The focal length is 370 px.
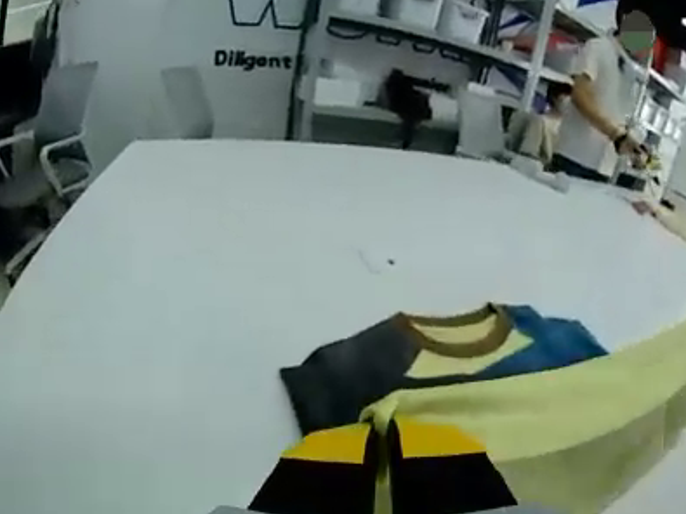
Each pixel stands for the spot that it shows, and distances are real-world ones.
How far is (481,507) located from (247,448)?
0.21m

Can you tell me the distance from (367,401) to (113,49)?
8.097 ft

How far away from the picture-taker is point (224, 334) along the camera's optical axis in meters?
0.32

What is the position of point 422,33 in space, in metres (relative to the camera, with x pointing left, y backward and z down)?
(-0.421, -1.774, -1.265)

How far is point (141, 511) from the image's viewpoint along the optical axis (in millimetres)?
165

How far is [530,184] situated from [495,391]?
40.31 inches

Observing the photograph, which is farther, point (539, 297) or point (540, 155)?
point (540, 155)

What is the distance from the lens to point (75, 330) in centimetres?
28.0

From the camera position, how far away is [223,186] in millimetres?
615

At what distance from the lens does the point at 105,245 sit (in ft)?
1.34

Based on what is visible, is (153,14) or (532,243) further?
(153,14)

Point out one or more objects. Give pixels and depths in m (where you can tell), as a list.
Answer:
- garment [549,403]
- white table [167,273]: 0.382 m

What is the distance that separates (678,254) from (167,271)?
1194mm

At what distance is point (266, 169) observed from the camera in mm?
725

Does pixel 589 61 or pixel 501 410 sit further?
pixel 589 61

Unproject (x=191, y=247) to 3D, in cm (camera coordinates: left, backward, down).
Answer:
(19.0, -43.5, -1.2)

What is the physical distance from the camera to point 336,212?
0.58 m

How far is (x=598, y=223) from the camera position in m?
0.79
